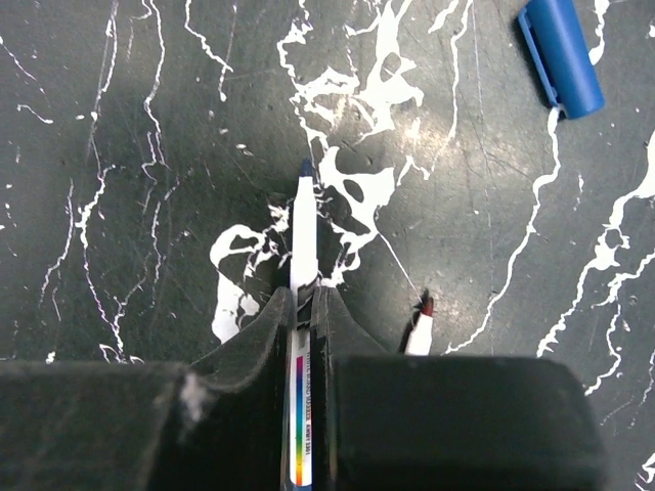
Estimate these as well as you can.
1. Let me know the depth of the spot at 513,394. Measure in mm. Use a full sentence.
The spot at 513,394 sits 33 mm from the camera.
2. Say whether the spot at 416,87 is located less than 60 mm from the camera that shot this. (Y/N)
N
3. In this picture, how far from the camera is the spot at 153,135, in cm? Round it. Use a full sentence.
In camera coordinates, the spot at 153,135 has a depth of 14 cm.
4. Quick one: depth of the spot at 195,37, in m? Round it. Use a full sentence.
The camera is separated from the spot at 195,37 by 0.14 m.
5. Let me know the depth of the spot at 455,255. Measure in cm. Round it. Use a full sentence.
The distance between the lens and the spot at 455,255 is 15 cm.
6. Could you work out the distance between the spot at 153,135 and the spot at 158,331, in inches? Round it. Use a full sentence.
The distance of the spot at 153,135 from the spot at 158,331 is about 3 in.
